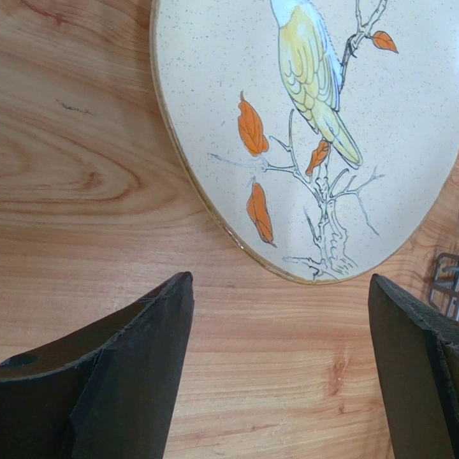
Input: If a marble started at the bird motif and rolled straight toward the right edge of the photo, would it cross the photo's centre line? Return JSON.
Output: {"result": "no"}
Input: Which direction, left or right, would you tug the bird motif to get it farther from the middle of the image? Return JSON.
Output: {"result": "right"}
